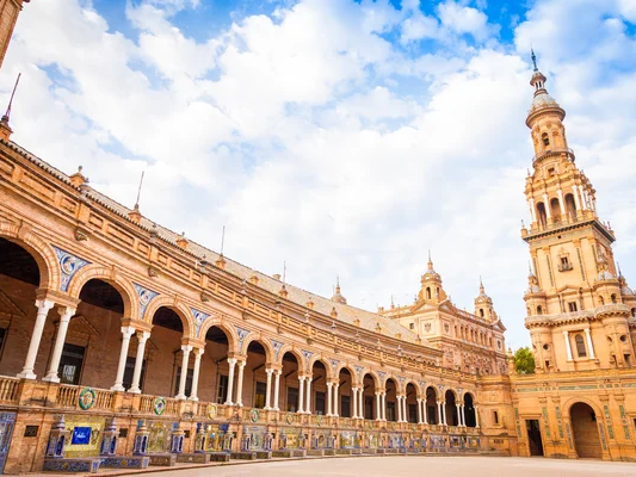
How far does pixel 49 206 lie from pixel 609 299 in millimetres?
49426

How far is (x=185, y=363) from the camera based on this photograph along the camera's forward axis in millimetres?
19100

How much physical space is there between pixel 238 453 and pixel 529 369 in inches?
2650

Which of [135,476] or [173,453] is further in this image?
[173,453]

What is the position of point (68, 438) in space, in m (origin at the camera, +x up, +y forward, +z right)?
(-5.91, 13.43, -7.37)

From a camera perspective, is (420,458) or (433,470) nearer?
(433,470)

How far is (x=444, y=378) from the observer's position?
44110 millimetres

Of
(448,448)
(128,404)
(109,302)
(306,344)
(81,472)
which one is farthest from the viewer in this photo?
(448,448)

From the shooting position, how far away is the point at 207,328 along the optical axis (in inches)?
818

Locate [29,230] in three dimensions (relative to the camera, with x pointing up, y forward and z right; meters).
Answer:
(0.22, 13.01, -8.27)

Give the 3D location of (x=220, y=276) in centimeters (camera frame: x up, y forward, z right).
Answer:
(-255, 3083, -664)

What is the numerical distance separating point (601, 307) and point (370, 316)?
25196mm

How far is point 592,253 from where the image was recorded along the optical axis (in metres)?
49.3

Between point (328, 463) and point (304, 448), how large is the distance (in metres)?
3.77

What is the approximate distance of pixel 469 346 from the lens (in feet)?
203

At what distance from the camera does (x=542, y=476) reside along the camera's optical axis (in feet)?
59.3

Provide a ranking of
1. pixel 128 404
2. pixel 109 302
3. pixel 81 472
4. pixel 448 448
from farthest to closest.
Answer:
pixel 448 448 → pixel 109 302 → pixel 128 404 → pixel 81 472

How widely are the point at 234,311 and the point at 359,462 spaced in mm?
9708

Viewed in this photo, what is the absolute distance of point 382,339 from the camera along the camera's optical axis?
160ft

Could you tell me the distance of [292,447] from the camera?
2473cm

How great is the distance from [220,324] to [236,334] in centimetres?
143

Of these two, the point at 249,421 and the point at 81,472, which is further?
the point at 249,421

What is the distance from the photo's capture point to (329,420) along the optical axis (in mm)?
29078
